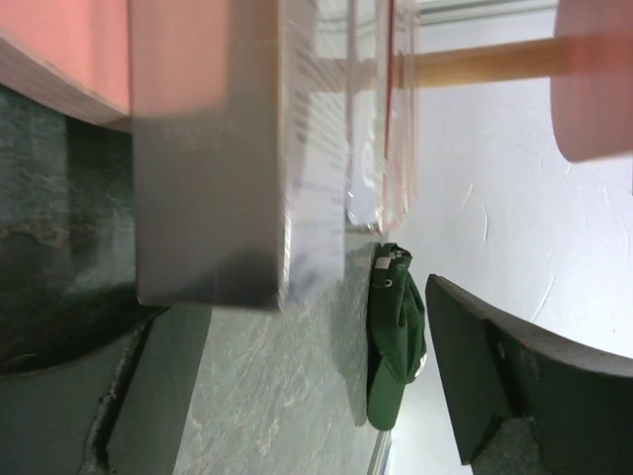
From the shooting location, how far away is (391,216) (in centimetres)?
19.9

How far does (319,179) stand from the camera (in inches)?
3.64

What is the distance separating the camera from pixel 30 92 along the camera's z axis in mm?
77

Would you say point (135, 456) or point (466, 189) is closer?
point (135, 456)

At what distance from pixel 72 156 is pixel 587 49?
304 mm

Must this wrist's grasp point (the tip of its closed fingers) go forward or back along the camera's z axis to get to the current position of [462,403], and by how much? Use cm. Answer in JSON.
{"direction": "back", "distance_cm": 3.7}

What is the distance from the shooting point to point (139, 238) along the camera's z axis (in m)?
0.085

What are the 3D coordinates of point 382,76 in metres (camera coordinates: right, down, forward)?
(0.025, -0.068, 0.161)

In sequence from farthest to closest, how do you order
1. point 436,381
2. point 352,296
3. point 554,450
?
point 436,381, point 352,296, point 554,450

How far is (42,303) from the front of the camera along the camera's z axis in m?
0.096

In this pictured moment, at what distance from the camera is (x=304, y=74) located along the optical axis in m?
0.083

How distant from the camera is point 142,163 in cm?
8.5

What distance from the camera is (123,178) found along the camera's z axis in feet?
0.392

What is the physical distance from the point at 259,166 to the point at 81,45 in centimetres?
4.1

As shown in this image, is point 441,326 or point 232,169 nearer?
point 232,169

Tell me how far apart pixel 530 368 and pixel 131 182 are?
12.0 cm

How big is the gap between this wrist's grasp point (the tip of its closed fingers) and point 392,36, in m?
0.118

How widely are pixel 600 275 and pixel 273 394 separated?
62.3cm

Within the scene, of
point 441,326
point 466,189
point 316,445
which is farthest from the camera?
point 466,189

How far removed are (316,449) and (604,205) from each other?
1.931 ft

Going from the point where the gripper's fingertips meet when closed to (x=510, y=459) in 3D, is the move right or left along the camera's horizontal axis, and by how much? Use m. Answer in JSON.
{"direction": "right", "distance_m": 0.043}

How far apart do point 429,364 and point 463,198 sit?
12.34 inches

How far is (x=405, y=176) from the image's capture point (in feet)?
0.793

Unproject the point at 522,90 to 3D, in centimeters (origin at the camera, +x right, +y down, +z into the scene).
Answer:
(32.6, -24.1, 62.3)

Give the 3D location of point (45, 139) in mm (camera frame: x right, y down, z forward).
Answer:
(-69, -25, 96)

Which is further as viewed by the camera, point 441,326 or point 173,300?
point 441,326

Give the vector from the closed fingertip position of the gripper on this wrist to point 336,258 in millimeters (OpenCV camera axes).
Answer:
(6, -13, -43)
